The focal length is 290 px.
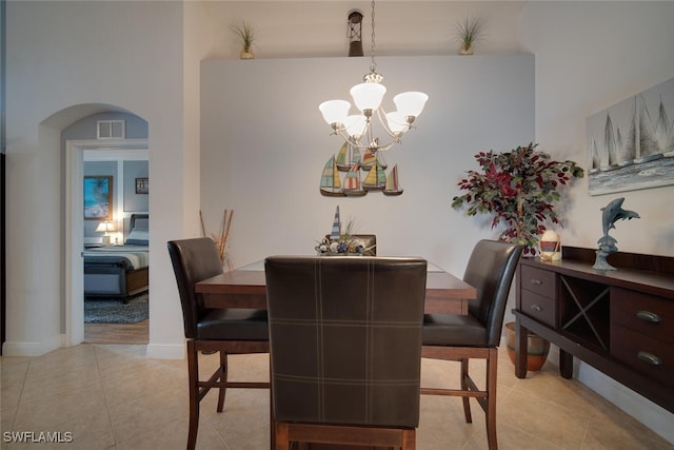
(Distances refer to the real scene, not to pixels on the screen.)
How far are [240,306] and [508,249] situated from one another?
1324 mm

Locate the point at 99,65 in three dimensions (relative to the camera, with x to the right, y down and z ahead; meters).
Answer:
(-2.13, -1.42, 2.59)

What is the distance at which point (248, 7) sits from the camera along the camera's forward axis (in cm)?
297

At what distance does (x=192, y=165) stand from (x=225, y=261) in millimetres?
977

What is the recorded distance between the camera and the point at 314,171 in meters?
2.85

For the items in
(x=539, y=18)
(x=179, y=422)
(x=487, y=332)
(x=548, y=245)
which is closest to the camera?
(x=487, y=332)

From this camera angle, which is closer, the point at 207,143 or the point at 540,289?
the point at 540,289

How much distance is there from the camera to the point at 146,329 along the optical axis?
321cm

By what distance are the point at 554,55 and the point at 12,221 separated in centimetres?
501

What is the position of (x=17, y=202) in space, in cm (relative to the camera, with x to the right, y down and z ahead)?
(-287, -20, 260)

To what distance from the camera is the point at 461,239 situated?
2791 mm

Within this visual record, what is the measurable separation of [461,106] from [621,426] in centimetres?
260

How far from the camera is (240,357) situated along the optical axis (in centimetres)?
255

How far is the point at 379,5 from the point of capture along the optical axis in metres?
2.93

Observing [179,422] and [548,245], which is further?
[548,245]

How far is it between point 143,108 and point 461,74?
2962 millimetres

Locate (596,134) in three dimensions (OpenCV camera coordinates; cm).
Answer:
(183, -64, 203)

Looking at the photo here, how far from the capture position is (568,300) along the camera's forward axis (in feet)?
5.91

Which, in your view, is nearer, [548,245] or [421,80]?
[548,245]

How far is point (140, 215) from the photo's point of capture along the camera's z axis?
6270 millimetres

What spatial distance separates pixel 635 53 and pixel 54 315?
496 cm

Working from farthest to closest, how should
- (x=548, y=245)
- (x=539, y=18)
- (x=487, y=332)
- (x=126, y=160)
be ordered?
(x=126, y=160) > (x=539, y=18) > (x=548, y=245) > (x=487, y=332)

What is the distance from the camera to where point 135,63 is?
8.45 feet
